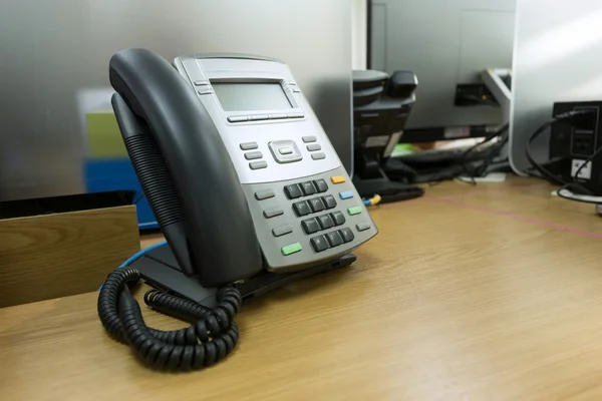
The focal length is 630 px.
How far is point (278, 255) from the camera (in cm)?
48.1
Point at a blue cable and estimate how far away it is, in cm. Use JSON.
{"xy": [139, 256], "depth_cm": 55.0}
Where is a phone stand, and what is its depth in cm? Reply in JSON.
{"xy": [194, 291], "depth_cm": 47.2}
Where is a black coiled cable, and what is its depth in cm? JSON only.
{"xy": [170, 343], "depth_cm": 41.4}
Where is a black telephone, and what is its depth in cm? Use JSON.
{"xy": [225, 190], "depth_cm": 45.7}
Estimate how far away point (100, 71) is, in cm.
68.5
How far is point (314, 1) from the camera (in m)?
0.797
